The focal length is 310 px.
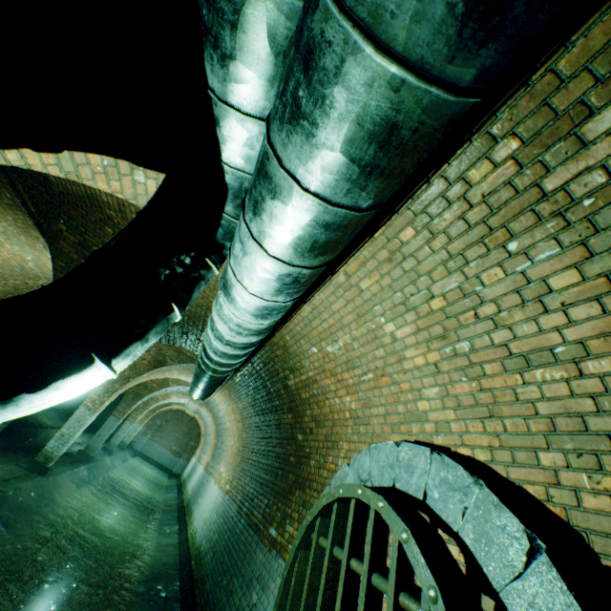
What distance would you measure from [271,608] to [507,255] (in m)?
4.21

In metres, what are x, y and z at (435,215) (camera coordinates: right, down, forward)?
(0.86, -0.60, 2.03)

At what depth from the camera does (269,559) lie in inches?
179

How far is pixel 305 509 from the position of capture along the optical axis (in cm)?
444

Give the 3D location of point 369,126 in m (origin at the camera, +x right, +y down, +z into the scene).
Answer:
(0.19, -0.53, 0.91)

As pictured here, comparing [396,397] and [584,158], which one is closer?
[584,158]

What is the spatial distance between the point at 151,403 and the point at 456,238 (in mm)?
20187

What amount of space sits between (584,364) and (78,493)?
13181 millimetres

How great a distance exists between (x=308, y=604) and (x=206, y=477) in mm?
12693

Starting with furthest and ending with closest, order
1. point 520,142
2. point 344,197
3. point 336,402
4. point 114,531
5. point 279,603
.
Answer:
point 114,531
point 336,402
point 279,603
point 520,142
point 344,197

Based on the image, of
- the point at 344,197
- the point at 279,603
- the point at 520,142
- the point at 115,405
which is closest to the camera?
the point at 344,197

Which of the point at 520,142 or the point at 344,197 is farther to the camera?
the point at 520,142

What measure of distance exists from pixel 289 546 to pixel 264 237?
15.2ft

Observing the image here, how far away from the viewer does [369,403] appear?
11.2 feet

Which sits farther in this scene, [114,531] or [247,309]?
[114,531]

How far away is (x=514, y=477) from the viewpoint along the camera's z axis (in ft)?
6.38

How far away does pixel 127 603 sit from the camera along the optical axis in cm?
586

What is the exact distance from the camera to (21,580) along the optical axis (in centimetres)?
508

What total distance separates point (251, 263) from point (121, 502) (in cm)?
1481

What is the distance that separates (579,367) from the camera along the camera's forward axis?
1646 millimetres

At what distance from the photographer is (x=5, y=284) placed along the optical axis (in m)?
9.39

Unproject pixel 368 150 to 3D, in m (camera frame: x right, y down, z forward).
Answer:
(0.20, -0.49, 0.97)

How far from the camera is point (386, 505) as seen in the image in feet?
7.01
